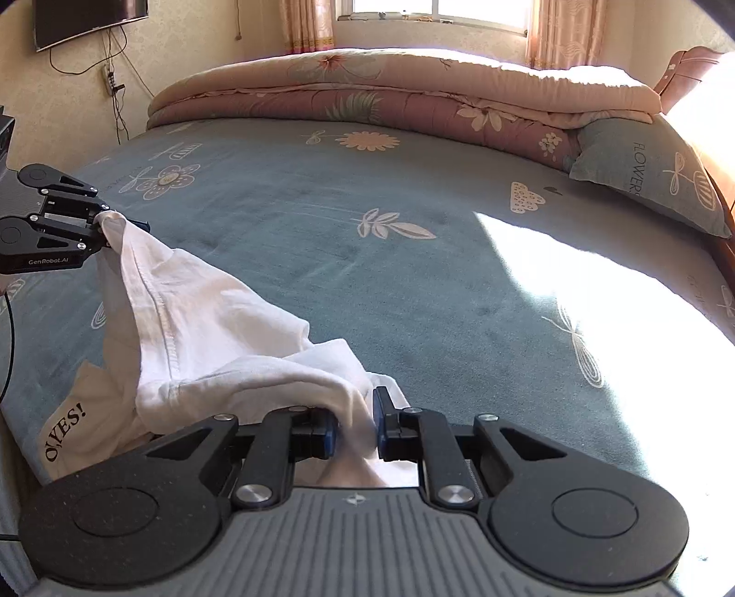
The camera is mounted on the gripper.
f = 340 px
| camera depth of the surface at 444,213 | 49.4 centimeters |
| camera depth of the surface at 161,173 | 68.7 centimeters |
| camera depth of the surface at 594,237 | 45.8 centimeters |
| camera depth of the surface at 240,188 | 57.7 centimeters |
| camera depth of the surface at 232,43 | 181.5 centimeters |
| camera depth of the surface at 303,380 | 11.6 centimeters |
